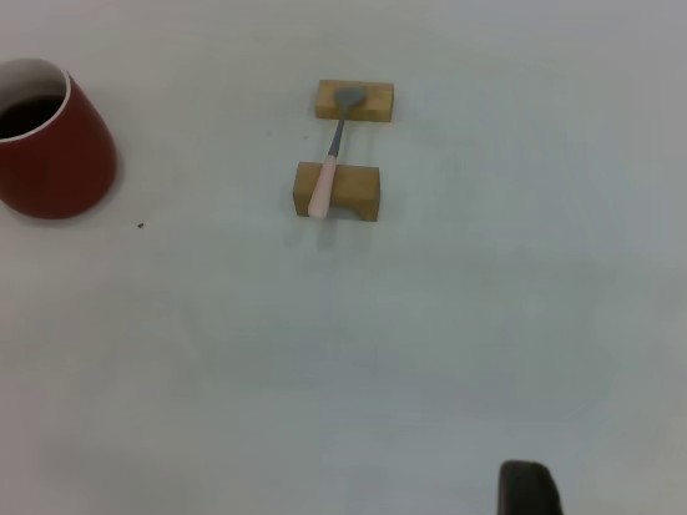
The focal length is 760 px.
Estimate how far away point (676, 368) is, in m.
0.512
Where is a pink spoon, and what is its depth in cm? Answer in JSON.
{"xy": [328, 170], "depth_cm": 55.1}
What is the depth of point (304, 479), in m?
0.472
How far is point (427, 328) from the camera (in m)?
0.524
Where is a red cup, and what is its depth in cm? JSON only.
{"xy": [49, 156], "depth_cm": 52.0}
